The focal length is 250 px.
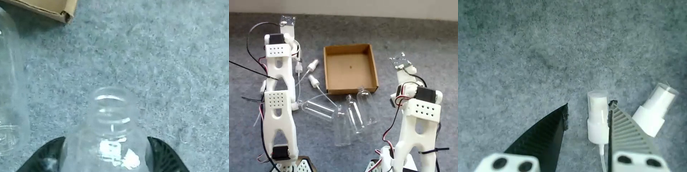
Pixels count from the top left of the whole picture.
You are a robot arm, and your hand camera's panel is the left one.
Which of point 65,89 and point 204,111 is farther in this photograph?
point 204,111

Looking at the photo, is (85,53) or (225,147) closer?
(85,53)

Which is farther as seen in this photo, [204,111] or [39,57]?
[204,111]

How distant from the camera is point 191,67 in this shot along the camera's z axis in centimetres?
22.6

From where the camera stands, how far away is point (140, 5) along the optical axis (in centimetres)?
21.2

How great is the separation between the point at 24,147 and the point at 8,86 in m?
0.05

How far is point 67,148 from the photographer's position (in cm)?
11.7

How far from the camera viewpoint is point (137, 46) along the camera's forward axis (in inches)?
8.44

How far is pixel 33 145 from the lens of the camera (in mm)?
206

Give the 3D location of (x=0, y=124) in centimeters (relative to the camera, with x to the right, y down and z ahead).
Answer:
(-9.1, 3.1, 20.0)

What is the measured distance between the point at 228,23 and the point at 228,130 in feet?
0.32

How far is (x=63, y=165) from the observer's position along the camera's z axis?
0.363ft

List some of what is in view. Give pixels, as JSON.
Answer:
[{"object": "clear open-necked bottle", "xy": [108, 131]}]

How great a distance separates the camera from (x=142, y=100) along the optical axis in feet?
0.72

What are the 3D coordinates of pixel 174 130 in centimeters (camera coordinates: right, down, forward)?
(5.5, 4.1, 22.8)

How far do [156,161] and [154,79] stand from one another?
0.12m

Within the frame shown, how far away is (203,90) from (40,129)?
147mm

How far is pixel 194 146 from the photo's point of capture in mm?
233
